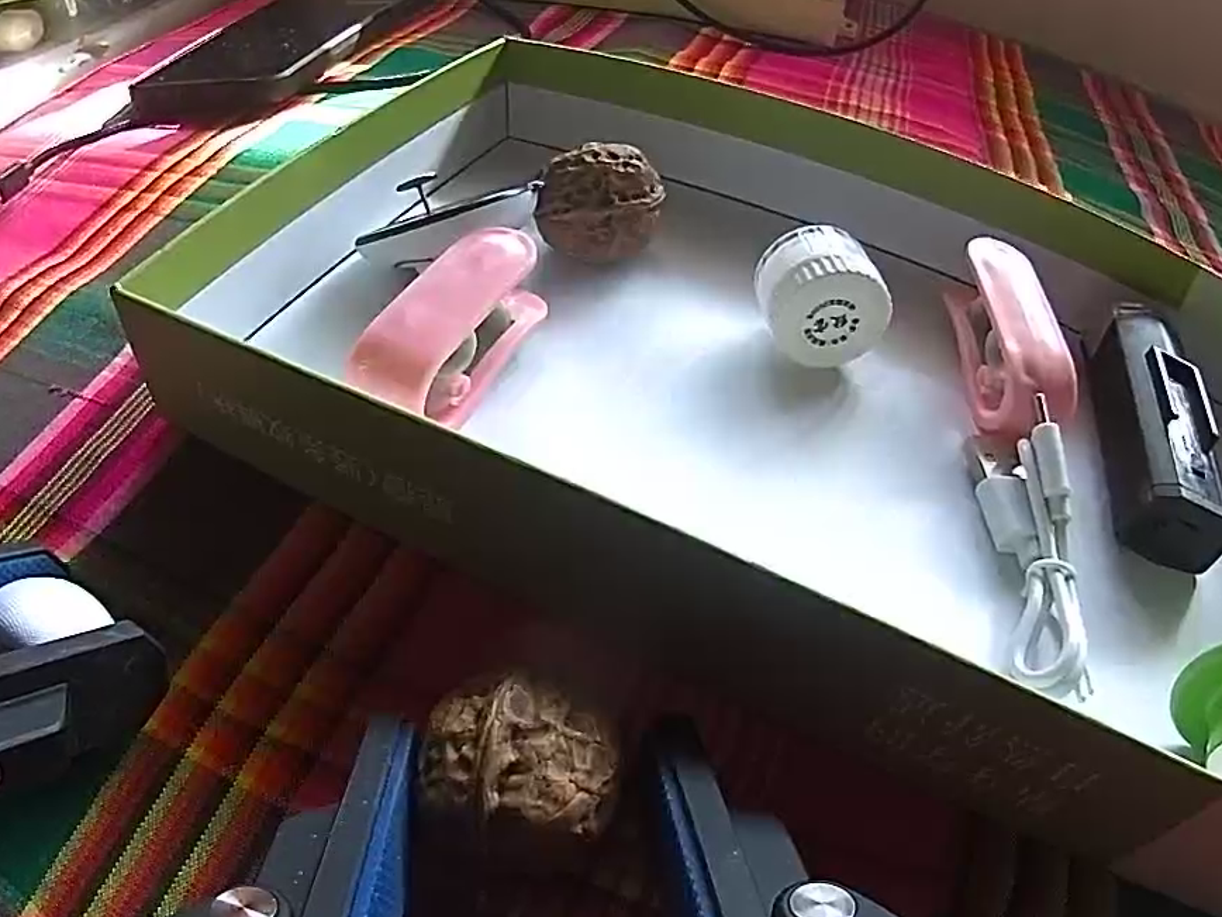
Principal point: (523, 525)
1. What translation vector, in centimeters, points from the camera to the walnut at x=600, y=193? Axes: x right, y forward, z up.
(1.8, 19.0, 7.7)
